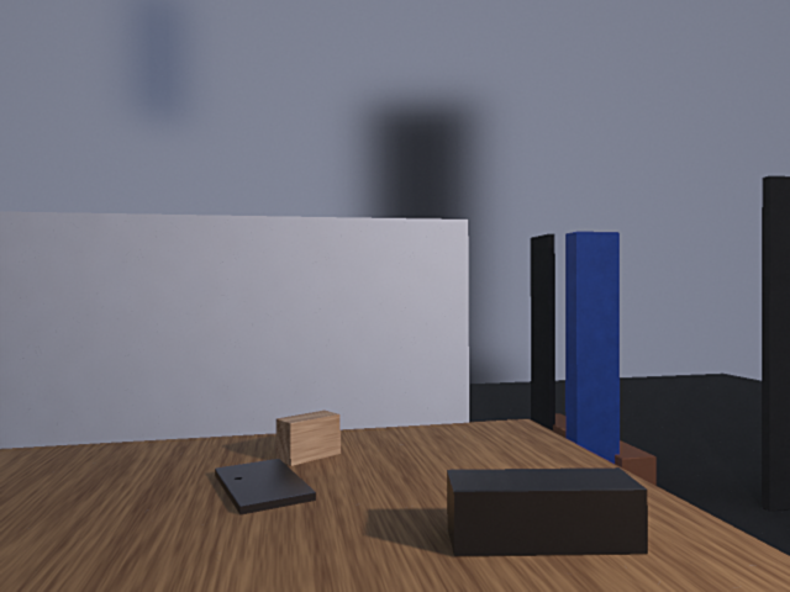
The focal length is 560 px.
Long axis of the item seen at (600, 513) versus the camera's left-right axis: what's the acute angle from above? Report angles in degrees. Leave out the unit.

1

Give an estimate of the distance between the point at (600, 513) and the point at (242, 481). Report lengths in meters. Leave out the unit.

0.322

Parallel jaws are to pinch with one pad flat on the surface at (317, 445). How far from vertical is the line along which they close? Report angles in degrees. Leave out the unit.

90

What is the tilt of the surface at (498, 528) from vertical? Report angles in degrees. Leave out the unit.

0

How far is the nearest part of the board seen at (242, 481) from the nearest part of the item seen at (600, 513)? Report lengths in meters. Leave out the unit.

0.128

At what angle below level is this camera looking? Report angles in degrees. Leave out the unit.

1

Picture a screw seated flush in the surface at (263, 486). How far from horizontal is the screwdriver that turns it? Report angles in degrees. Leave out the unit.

90

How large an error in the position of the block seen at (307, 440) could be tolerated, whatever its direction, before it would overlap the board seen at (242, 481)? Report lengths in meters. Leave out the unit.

0.008

